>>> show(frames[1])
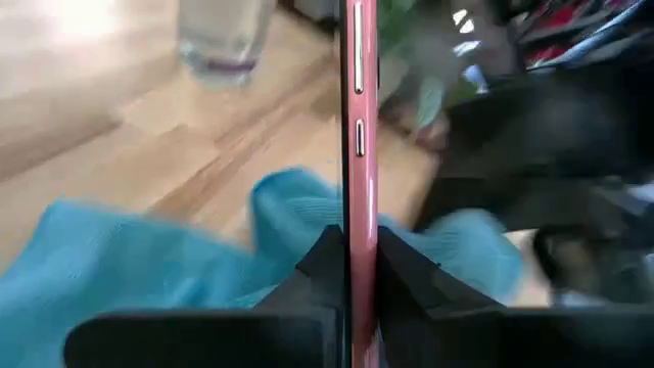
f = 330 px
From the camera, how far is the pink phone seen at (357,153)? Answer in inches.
3 inches
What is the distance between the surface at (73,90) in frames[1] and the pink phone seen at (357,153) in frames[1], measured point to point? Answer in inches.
11 inches
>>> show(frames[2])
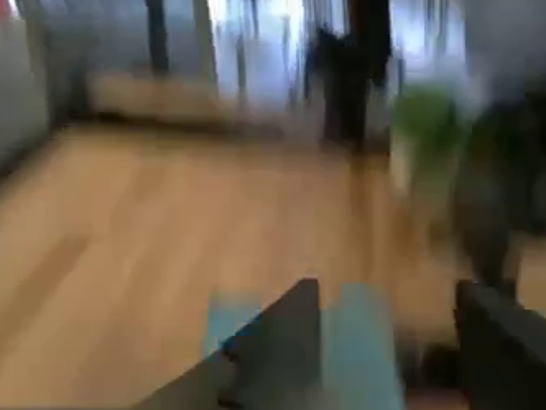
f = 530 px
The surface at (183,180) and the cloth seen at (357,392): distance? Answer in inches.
13 inches
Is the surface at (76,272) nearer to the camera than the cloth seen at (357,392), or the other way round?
The cloth seen at (357,392)
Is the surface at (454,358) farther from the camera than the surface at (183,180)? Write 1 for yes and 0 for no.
0
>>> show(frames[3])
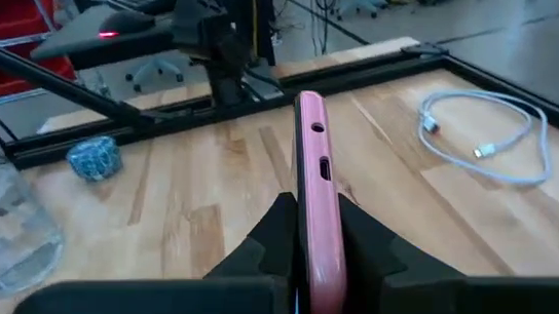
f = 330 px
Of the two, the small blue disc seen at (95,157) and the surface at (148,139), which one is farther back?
The surface at (148,139)
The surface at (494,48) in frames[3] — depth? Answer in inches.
106 inches
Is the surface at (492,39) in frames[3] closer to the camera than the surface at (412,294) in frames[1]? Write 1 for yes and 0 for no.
0
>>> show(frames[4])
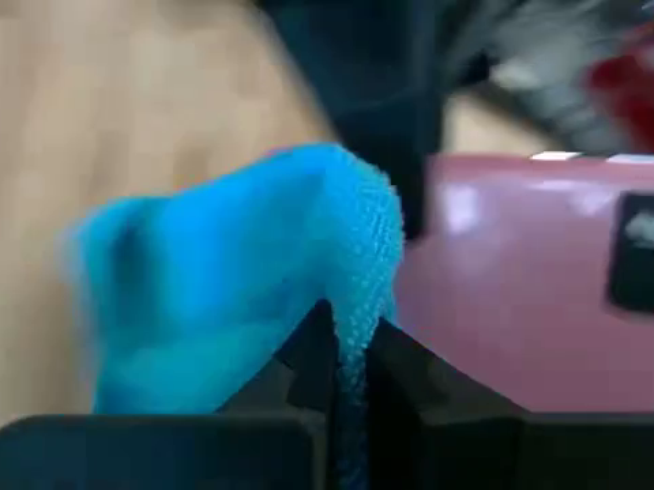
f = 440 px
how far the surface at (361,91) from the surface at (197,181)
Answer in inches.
6 inches
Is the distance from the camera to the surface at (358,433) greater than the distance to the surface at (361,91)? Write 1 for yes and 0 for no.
0
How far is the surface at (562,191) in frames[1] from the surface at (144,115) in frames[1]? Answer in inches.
11 inches
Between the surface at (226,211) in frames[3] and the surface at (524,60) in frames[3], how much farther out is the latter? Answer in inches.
83 inches
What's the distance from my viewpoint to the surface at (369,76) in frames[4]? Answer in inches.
4 inches
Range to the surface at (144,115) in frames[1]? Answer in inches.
10 inches
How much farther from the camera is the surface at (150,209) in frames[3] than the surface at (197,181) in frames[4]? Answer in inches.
5 inches
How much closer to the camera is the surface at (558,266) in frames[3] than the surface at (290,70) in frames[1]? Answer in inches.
6 inches
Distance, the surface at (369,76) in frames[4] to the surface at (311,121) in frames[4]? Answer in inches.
10 inches
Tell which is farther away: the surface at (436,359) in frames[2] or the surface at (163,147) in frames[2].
The surface at (163,147) in frames[2]
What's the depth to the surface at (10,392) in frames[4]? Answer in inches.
6 inches
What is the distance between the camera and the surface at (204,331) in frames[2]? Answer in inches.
16 inches
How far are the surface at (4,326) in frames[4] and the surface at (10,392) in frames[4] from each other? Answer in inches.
1 inch
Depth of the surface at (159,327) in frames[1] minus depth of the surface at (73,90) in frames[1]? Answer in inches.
-9 inches
